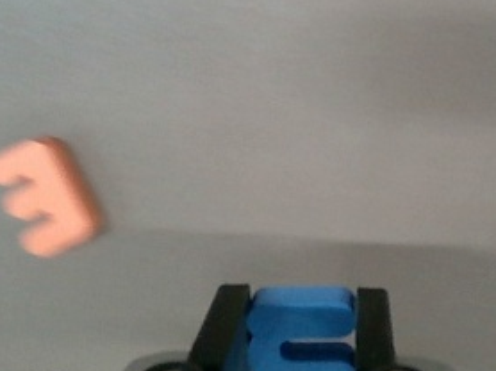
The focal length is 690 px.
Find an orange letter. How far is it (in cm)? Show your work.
Pixel: (45, 197)
Edge pixels: (16, 142), (72, 246)
Size in the image = sqrt((72 - 16)^2 + (246 - 142)^2) = 118 px
Physical size: about 3.4 cm
Depth = focal length * physical size / size in the image = 690 * 3.4 / 118 = 19.9 cm
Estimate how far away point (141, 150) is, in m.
0.202
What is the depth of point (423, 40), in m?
0.192
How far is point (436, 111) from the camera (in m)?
0.194
